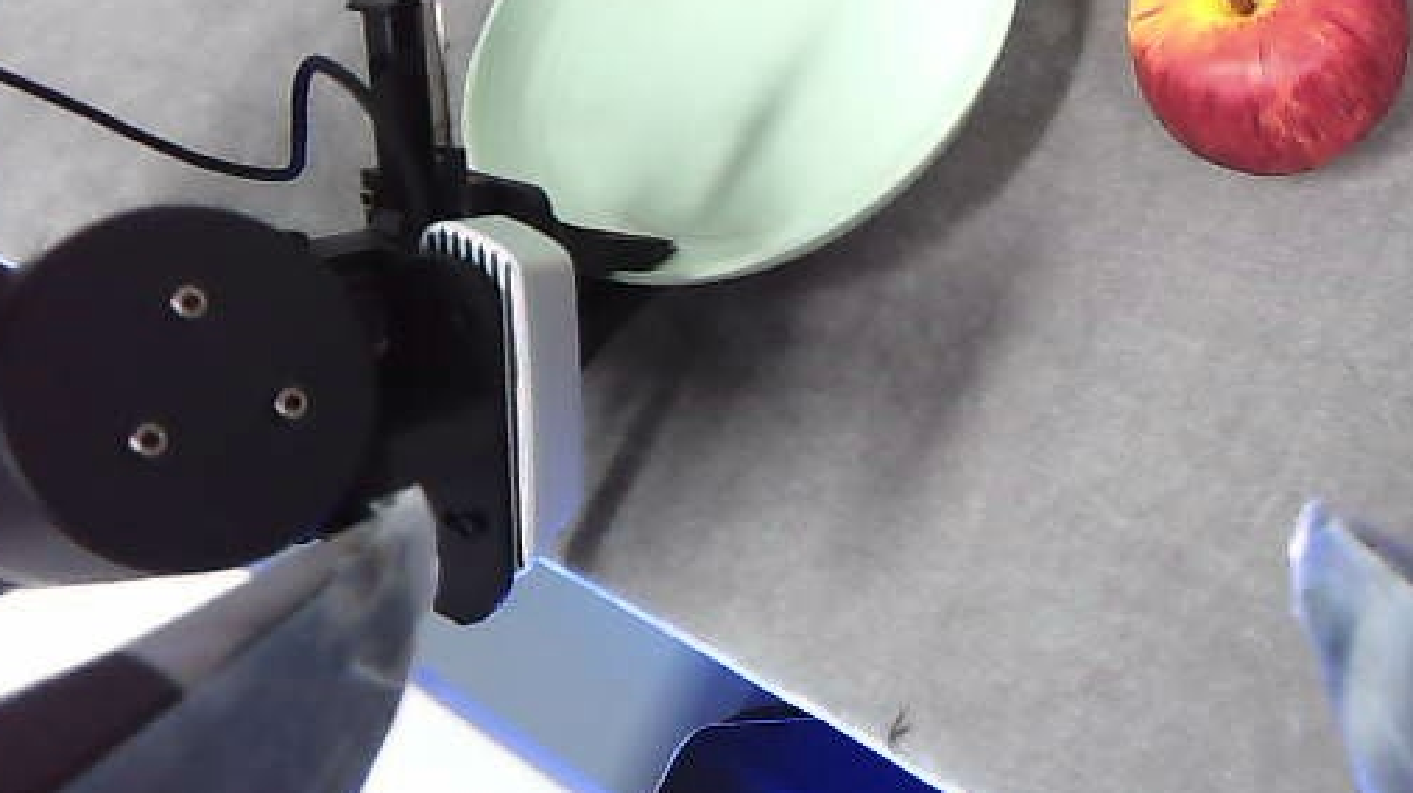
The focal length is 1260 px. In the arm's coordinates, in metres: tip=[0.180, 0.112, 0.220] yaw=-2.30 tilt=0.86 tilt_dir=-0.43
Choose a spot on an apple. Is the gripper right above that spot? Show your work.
Apple: pixel (1269, 20)
Where the gripper would land: (1142, 746)
Error right in the image ≈ 0.053 m
Error up in the image ≈ 0.160 m
Image right, in the arm's axes = (cos(yaw), sin(yaw)) = (cos(-2.30), sin(-2.30)) = (-0.666, -0.746)
Image up, in the arm's axes = (-sin(yaw), cos(yaw)) = (0.746, -0.666)
Move = error right × image right + error up × image up = 0.053 × (-0.666, -0.746) + 0.160 × (0.746, -0.666) = (0.084, -0.146) m
Goal = tip + move = (0.180, 0.112) + (0.084, -0.146) = (0.264, -0.034) m
Distance to move = √(0.084² + (-0.146)²) = 0.168 m
Lined up (within 0.02 m)? 0.168 ≥ 0.02, so no
